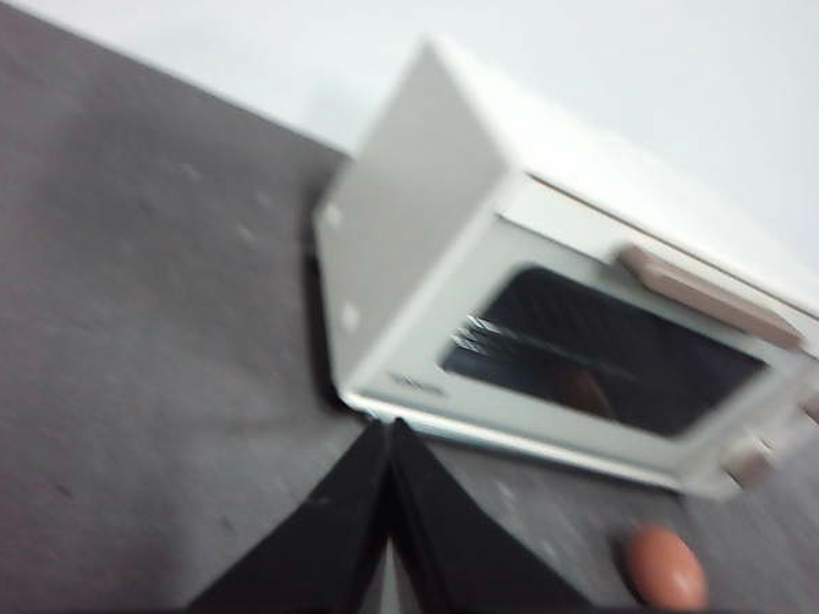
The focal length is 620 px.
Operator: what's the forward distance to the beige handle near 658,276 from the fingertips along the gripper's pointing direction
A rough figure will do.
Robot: 18 centimetres in the pointing direction.
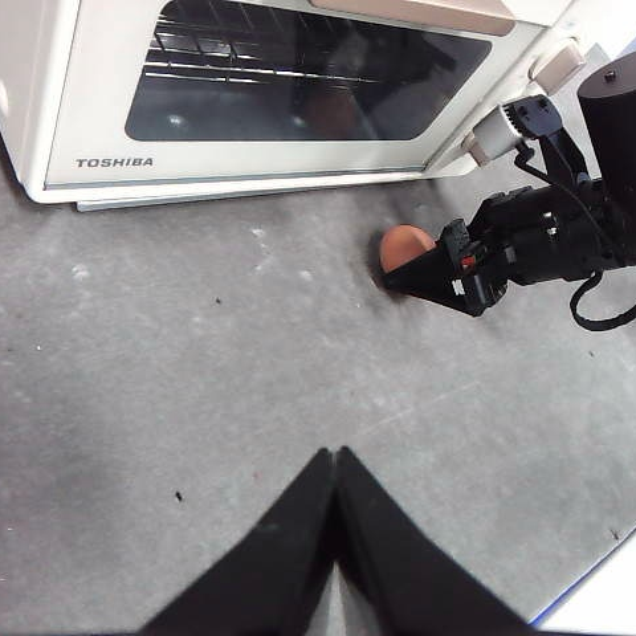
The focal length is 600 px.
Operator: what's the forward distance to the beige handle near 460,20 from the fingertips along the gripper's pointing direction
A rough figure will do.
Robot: 22 centimetres in the pointing direction.
